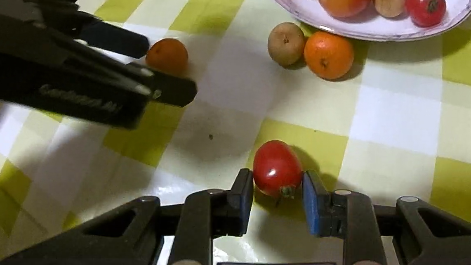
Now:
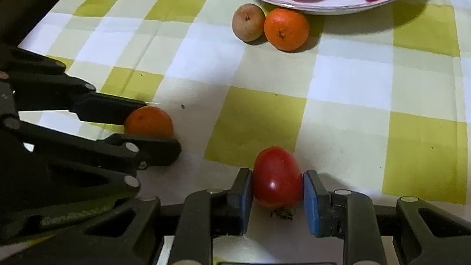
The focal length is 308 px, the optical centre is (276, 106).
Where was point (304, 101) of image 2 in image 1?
[346, 140]
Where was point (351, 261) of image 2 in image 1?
on the gripper
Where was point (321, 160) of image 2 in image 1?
hidden
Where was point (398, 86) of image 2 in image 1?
[445, 128]
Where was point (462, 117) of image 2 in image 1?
out of view
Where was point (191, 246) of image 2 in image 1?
on the gripper
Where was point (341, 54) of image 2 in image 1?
[387, 87]
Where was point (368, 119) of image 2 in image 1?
[412, 165]
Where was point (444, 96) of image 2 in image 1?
out of view
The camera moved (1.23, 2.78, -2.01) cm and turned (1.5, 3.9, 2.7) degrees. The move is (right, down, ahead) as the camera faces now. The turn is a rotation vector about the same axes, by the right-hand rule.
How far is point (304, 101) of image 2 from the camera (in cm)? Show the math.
Match in image 1: (346, 140)
Lens distortion: small
With the camera's turn undone = (346, 140) rotated by (-1.5, -3.9, -2.7) degrees = (326, 145)
Disparity in y = 145 - 101 = 44 px
Pixels from centre = 145 - 106 = 39 px
Depth = (focal length · move down - pixels from centre · move ahead) / disparity = (308 · 2.78 - 39 · (-2.01)) / 44 = (856.24 - (-78.39)) / 44 = 934.63 / 44 = 21.2 cm
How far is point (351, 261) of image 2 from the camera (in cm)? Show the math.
Match in image 1: it moves with the camera, so can't triangulate
Estimated depth ≈ 6.1 cm
